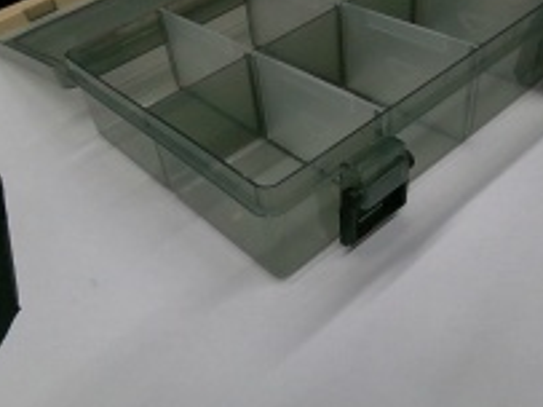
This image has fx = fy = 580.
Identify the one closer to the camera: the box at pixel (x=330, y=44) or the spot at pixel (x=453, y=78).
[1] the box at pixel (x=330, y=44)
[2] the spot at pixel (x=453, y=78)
[2]

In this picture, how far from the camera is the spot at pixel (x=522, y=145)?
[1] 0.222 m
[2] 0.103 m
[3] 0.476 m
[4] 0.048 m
[1]

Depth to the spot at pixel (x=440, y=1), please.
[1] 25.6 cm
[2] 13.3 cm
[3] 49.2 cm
[1]

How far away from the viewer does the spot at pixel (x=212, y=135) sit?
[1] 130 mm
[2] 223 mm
[2]

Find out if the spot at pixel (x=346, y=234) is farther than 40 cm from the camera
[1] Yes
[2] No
[2]

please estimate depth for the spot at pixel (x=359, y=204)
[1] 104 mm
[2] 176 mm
[2]

